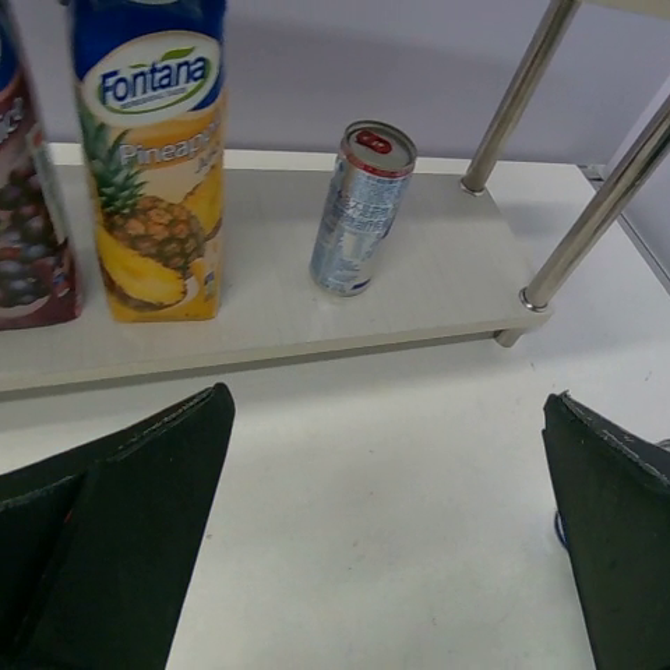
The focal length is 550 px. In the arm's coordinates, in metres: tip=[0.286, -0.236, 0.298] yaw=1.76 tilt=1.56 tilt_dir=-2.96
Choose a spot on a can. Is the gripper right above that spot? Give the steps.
Can: at (377, 157)
Spot straight below the gripper: (257, 618)
Error right in the picture ~ 0.009 m
Error up in the picture ~ 0.239 m
Picture right, in the arm's axes = (cos(yaw), sin(yaw)) = (cos(1.76), sin(1.76)) = (-0.188, 0.982)
Picture up, in the arm's axes = (-sin(yaw), cos(yaw)) = (-0.982, -0.188)
Move = error right * picture right + error up * picture up = 0.009 * (-0.188, 0.982) + 0.239 * (-0.982, -0.188) = (-0.236, -0.036) m
Goal = tip + move = (0.286, -0.236) + (-0.236, -0.036) = (0.050, -0.272) m
Length of the move = sqrt((-0.236)**2 + (-0.036)**2) = 0.239 m
Lined up (within 0.02 m)? 0.239 >= 0.02, so no
